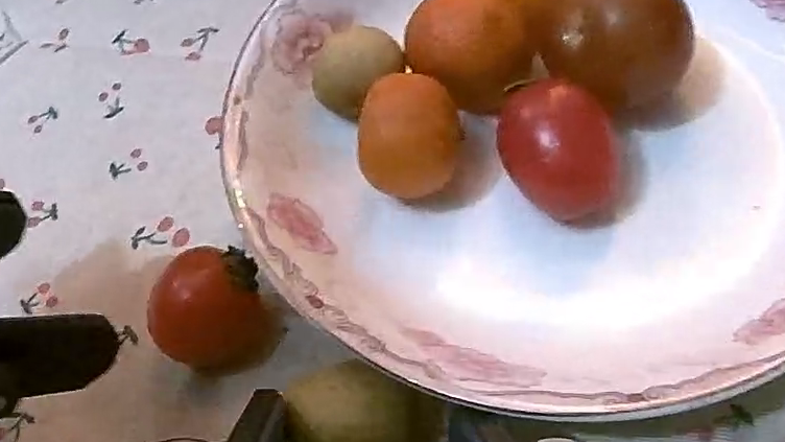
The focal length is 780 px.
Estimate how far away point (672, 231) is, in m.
0.184
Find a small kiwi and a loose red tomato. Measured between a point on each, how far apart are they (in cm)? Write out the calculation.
Small kiwi: at (356, 70), depth ≈ 20.4 cm
Loose red tomato: at (206, 305), depth ≈ 18.0 cm
Offset across the image ≈ 7.0 cm
Depth offset = 20.4 - 18.0 = 2.4 cm
Total distance = √(offset across the image² + depth offset²) = √(7.0² + 2.4²) = 7.4 cm
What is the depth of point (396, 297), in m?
0.184
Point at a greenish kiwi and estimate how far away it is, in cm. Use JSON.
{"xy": [356, 424], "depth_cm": 13.9}
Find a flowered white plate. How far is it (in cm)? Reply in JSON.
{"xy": [735, 242], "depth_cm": 17.8}
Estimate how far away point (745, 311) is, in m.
0.161
